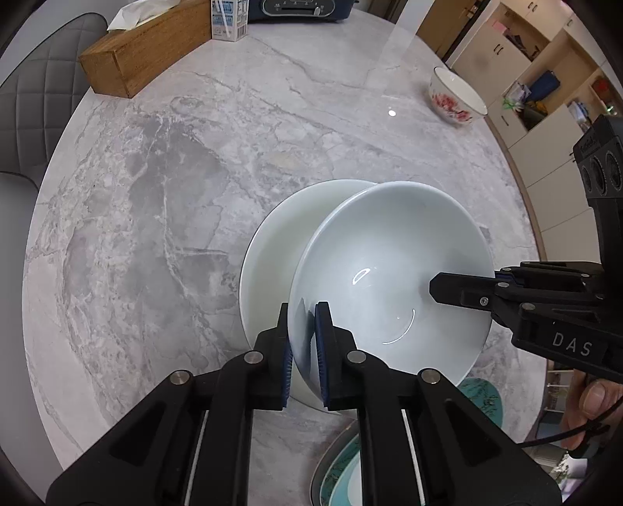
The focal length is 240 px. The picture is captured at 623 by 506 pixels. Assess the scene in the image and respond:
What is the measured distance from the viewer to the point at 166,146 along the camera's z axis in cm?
24.0

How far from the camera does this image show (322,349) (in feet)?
0.28

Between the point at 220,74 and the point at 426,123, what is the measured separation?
0.35 metres

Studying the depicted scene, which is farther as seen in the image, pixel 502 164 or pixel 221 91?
pixel 502 164

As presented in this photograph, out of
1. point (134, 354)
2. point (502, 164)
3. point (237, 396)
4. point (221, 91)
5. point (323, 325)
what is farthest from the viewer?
point (502, 164)

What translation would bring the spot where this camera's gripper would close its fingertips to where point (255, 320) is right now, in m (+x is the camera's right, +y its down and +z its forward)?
(-0.035, 0.015, 0.033)

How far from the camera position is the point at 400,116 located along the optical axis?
32.1 centimetres

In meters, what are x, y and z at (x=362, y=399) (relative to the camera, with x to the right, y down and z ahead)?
(0.017, 0.044, 0.060)

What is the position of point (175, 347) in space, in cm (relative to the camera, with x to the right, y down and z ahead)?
(-11.9, 9.0, 18.5)

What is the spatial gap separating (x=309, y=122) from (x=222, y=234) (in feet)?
0.59

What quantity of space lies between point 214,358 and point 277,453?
0.12 meters

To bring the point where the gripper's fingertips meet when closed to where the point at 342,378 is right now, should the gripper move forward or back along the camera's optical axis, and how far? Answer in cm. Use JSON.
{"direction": "back", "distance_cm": 5.8}

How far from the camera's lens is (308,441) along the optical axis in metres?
0.18

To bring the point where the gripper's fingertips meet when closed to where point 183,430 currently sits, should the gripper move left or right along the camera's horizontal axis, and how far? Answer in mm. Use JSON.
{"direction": "left", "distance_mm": 35}

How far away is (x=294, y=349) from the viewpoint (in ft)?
0.32

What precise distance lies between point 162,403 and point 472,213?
390 millimetres

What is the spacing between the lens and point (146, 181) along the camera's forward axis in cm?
22.3

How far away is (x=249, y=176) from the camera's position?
0.24 meters

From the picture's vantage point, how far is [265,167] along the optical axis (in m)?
0.25

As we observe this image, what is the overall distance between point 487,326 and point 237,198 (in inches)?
9.70

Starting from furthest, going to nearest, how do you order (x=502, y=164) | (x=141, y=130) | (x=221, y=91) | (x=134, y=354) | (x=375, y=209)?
(x=502, y=164), (x=221, y=91), (x=141, y=130), (x=134, y=354), (x=375, y=209)

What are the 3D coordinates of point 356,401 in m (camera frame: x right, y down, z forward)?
(0.017, 0.049, 0.066)

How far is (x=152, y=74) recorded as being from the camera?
259 mm

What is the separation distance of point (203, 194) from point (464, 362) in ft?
0.89

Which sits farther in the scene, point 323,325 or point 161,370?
point 161,370

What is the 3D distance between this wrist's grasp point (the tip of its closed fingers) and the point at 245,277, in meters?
0.06

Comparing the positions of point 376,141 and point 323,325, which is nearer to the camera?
point 323,325
